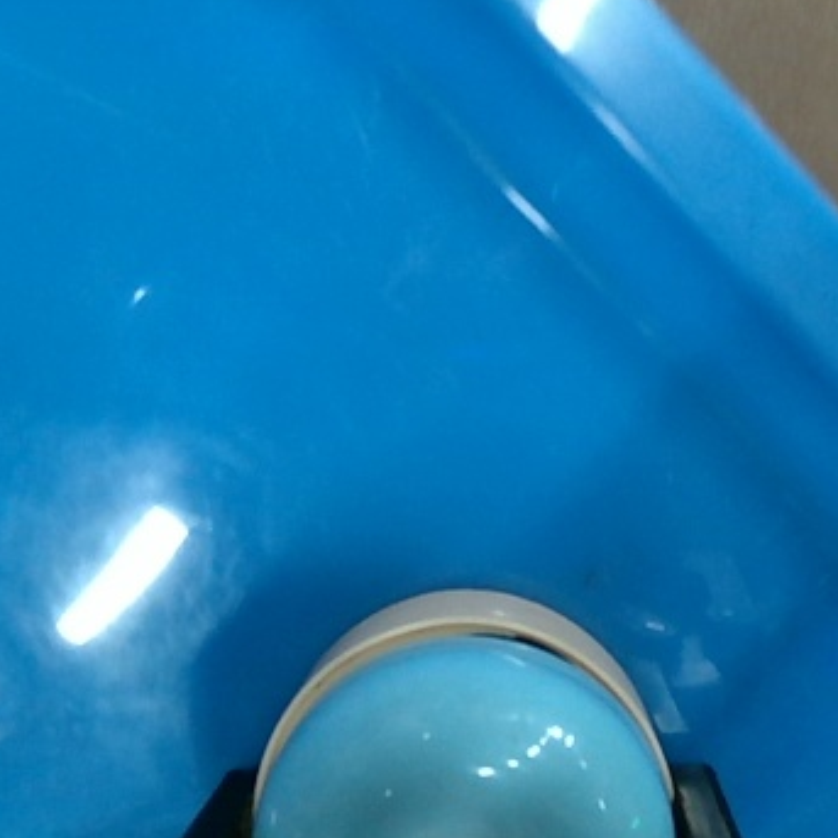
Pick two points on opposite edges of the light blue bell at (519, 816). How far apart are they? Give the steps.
Physical span: about 5.7 cm
Opposite edges: (252, 816), (673, 816)
Span in pixels = 673 - 252 = 421 px
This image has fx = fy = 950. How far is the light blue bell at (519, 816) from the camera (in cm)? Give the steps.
Depth = focal length * physical span / span in pixels = 950 * 5.7 / 421 = 12.9 cm
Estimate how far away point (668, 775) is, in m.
0.141
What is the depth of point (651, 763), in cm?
13.3
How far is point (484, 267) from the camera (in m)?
0.141
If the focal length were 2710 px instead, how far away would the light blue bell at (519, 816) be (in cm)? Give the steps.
Depth = focal length * physical span / span in pixels = 2710 * 5.7 / 421 = 36.7 cm
